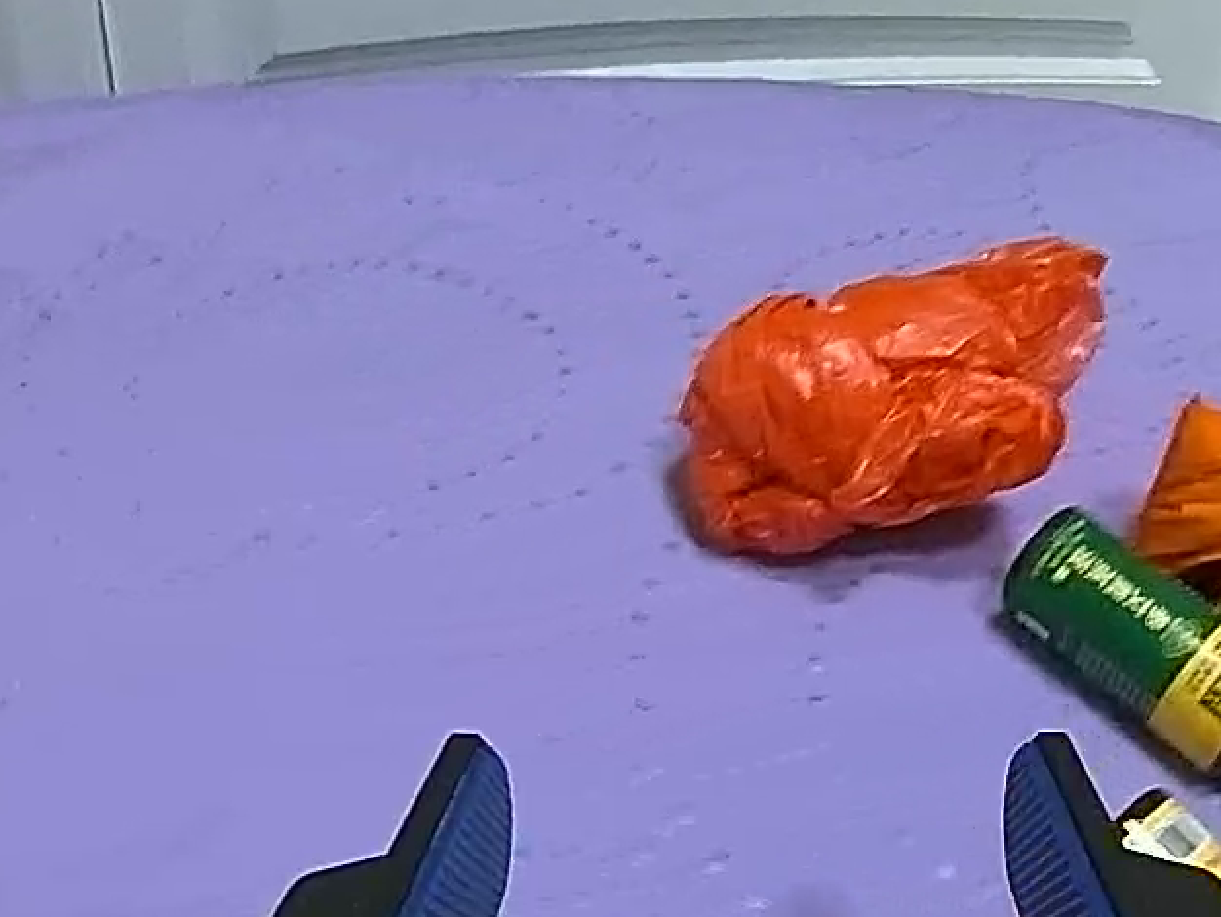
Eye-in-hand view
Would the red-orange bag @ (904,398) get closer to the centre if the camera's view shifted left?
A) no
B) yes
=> A)
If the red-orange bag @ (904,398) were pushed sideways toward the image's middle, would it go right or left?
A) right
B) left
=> B)
